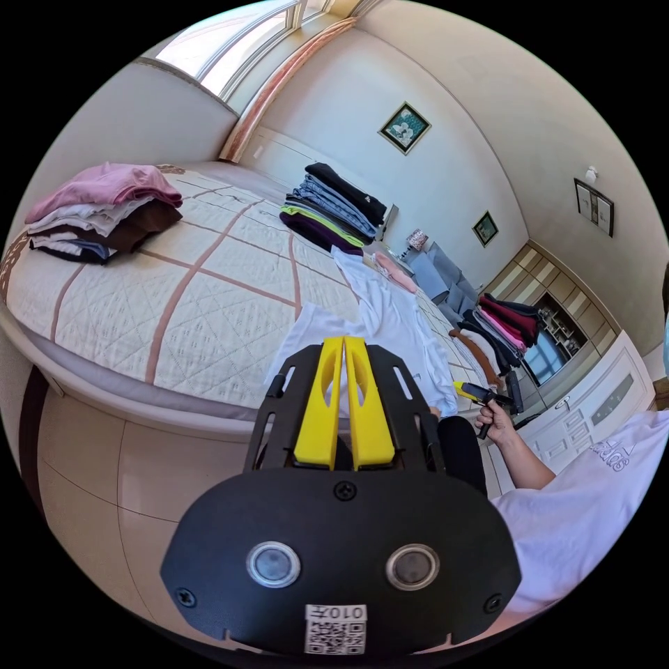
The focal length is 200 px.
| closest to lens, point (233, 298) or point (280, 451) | point (280, 451) |
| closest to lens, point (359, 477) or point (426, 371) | point (359, 477) |
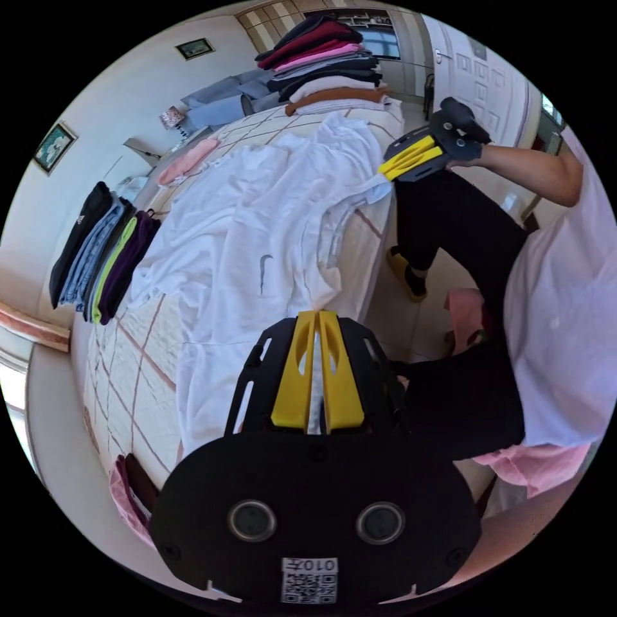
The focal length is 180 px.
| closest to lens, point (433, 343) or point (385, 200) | point (385, 200) |
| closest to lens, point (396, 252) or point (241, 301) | point (241, 301) |
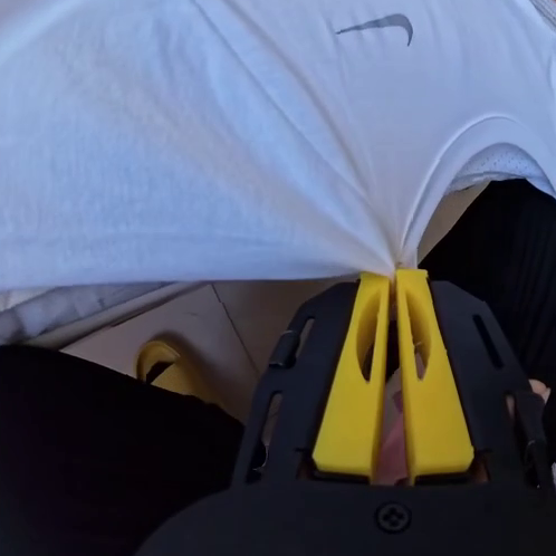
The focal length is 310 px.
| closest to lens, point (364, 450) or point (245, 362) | point (364, 450) |
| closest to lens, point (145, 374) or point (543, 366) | point (543, 366) |
